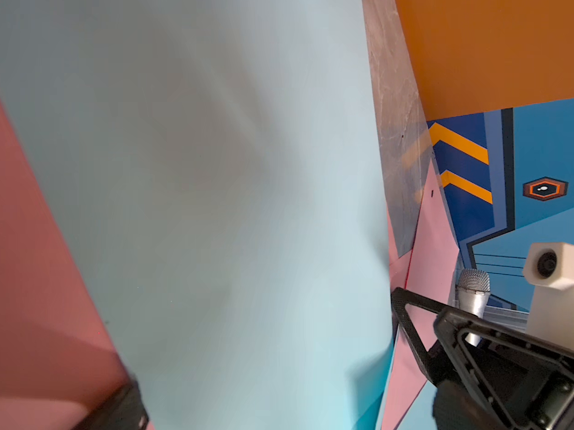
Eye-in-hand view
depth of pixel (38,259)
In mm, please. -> 77
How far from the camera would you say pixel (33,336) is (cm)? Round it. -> 8
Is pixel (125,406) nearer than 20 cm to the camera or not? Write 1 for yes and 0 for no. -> 1
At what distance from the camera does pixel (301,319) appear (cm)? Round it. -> 16
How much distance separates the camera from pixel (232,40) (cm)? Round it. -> 12
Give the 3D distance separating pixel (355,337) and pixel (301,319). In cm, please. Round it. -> 7
